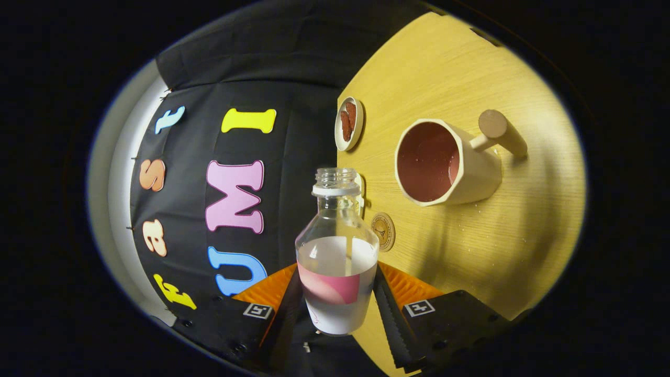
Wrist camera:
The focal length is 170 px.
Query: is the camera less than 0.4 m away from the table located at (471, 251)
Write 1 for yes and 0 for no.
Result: 1
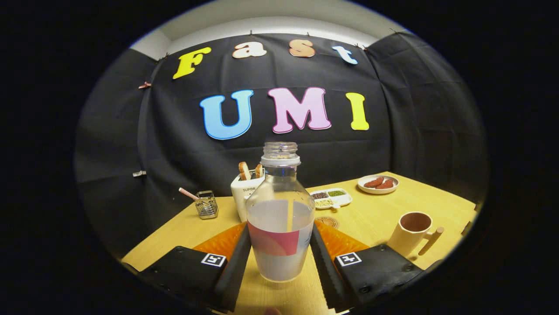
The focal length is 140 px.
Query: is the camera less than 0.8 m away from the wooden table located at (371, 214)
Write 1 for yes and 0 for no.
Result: 1
